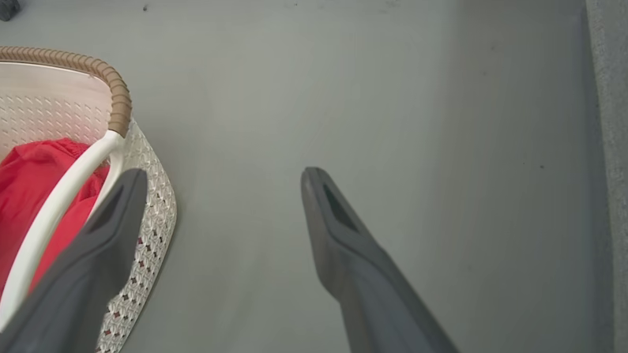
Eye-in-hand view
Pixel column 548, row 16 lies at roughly 41 cm from the camera.
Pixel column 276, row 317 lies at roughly 30 cm from the camera.
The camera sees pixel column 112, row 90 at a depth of 24 cm.
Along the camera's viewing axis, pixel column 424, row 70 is 40 cm out.
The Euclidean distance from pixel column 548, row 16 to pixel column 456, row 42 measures 9 cm.
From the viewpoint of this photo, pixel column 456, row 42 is 41 cm away.
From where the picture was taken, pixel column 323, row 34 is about 44 cm away.
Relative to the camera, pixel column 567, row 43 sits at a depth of 39 cm.
